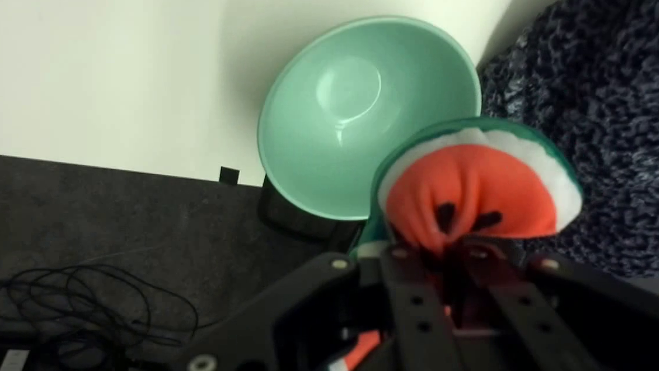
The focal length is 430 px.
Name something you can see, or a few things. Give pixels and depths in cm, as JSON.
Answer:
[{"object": "green bowl", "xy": [331, 138], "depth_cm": 38.6}, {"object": "watermelon", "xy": [476, 186], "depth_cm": 13.8}]

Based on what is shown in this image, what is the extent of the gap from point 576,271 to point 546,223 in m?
0.024

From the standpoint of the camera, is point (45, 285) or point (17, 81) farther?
point (45, 285)

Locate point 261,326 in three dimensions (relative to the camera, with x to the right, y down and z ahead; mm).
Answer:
(-15, 32, 97)

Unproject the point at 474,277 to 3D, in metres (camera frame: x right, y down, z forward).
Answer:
(0.038, 0.024, 0.113)

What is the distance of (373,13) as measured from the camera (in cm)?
35.2

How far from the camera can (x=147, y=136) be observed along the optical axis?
375 mm

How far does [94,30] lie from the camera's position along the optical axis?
1.040ft

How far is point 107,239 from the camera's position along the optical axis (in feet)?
4.528

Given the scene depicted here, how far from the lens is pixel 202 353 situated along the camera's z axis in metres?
0.089

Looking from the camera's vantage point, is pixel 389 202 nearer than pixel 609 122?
Yes

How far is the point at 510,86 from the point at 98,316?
1649mm

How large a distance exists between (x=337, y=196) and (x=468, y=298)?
25.4 cm

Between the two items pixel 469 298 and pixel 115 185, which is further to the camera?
pixel 115 185

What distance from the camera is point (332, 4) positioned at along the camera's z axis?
0.342 m

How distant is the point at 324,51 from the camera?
338mm

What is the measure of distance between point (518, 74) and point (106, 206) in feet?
4.187

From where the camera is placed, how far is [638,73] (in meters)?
0.297
